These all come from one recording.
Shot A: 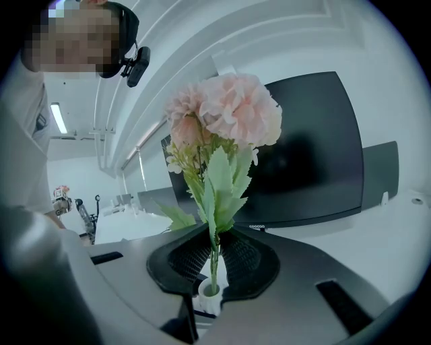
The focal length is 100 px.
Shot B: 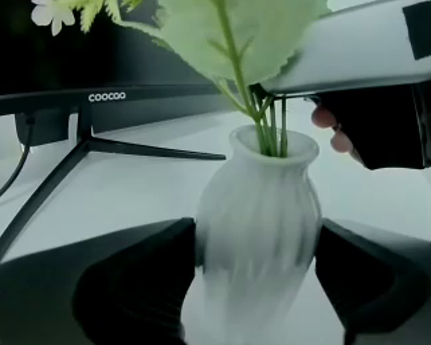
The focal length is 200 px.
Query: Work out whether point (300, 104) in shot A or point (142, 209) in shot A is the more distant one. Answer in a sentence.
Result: The farther one is point (142, 209) in shot A.
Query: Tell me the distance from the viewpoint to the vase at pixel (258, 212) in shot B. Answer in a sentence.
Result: It's about 7.0 cm away.
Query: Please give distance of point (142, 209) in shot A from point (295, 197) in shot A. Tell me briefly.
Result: Somewhere around 138.5 cm.
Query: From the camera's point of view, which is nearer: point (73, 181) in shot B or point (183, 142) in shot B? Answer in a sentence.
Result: The nearer one is point (73, 181) in shot B.
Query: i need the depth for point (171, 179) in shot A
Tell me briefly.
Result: Maybe 40.5 cm.
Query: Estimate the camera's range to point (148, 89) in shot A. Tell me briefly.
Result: Looks like 73.5 cm.
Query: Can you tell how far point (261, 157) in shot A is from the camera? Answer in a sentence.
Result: The depth is 23.4 cm.
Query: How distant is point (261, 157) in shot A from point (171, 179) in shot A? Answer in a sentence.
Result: It comes to 34.5 cm.
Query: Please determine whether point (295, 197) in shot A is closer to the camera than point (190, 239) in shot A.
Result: no
